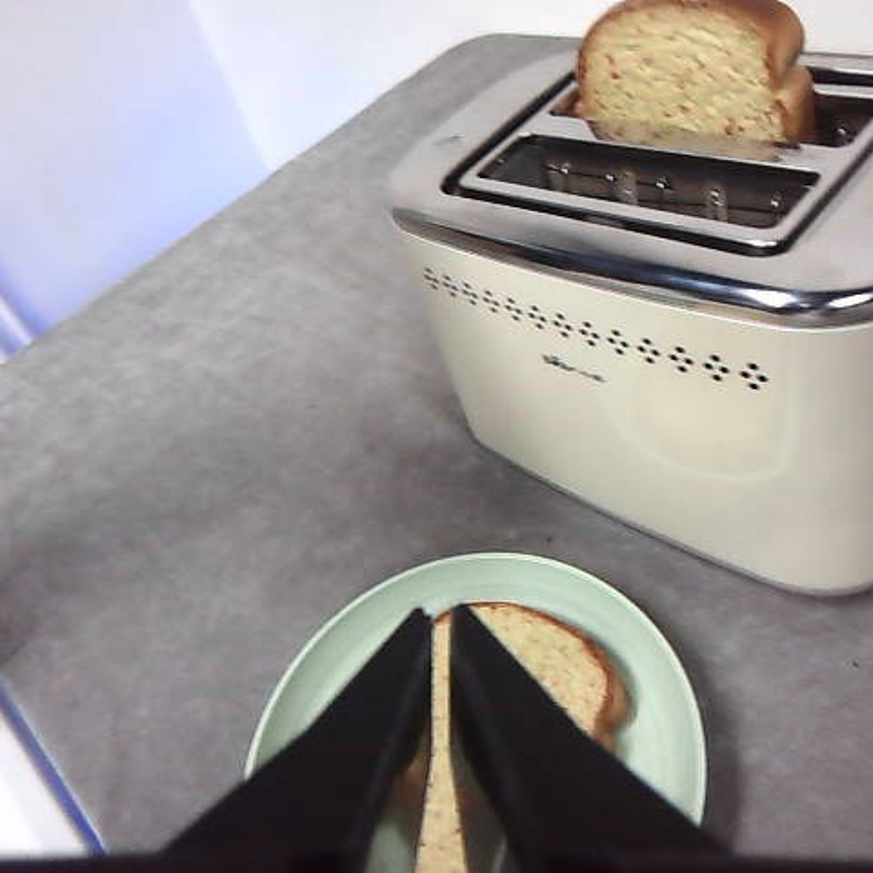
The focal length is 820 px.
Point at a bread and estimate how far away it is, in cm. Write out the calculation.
Position in the image: (706, 68)
Endpoints: (577, 70), (806, 70)
Apparent span = 806 - 577 = 229 px
True span ≈ 9.3 cm
Depth = focal length * true span / apparent span = 820 * 9.3 / 229 = 33.3 cm
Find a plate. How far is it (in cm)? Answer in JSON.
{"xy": [662, 737], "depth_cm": 34.8}
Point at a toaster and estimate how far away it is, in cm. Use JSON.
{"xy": [732, 341], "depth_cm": 27.6}
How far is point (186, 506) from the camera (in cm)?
54.6
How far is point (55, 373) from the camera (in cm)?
71.6
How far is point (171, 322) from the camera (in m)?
0.72
